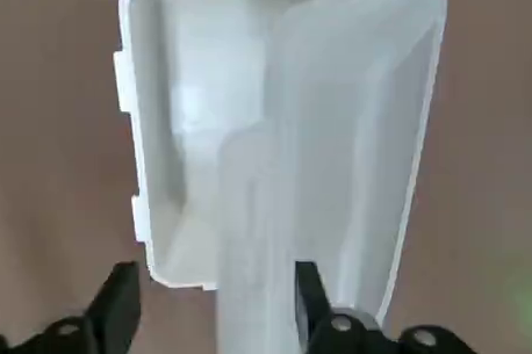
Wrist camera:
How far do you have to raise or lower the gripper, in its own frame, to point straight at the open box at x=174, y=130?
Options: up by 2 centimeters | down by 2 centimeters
up by 2 centimeters
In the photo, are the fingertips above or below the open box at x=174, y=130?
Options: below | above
below
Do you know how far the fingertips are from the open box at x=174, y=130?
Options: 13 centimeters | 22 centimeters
22 centimeters
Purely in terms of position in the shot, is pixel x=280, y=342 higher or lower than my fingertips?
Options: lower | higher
lower
